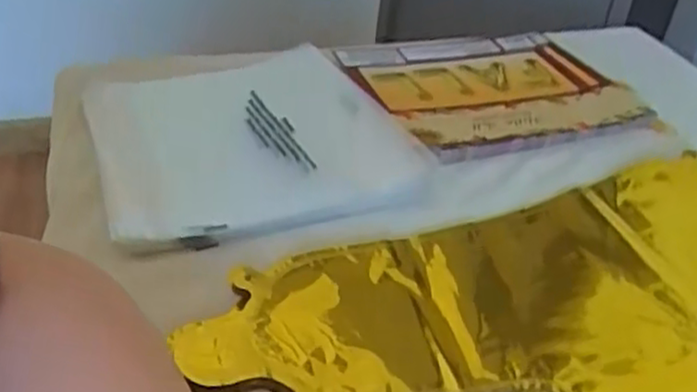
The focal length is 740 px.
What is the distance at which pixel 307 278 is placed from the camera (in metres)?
0.418

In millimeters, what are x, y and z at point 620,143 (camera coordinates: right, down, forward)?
(214, -41, 594)

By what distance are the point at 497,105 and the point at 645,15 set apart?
0.542 meters

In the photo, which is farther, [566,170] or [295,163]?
[566,170]

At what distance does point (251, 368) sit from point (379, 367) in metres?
0.063

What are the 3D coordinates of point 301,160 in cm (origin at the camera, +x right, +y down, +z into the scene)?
(-3.3, -2.5, 52.0)

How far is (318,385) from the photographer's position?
0.351 meters

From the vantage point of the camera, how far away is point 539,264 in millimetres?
472

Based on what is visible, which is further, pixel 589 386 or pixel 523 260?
pixel 523 260

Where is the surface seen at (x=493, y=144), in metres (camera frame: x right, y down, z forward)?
(0.110, -0.039, 0.568)

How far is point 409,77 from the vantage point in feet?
2.128

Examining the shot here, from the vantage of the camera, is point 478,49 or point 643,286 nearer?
point 643,286

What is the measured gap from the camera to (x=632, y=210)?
51.6cm

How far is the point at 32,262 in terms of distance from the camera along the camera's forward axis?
312mm

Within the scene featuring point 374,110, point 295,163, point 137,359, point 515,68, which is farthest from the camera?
point 515,68

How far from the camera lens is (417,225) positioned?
19.41 inches

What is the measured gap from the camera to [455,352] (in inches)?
16.33

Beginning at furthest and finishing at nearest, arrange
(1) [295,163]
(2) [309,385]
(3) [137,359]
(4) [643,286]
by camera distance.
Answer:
(1) [295,163] > (4) [643,286] > (2) [309,385] > (3) [137,359]

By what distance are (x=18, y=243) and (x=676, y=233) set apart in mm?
396

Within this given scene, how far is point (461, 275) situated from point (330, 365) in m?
0.125

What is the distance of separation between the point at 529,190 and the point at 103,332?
0.360 meters

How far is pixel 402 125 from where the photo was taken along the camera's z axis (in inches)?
22.27

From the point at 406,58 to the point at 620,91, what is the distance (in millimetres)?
189
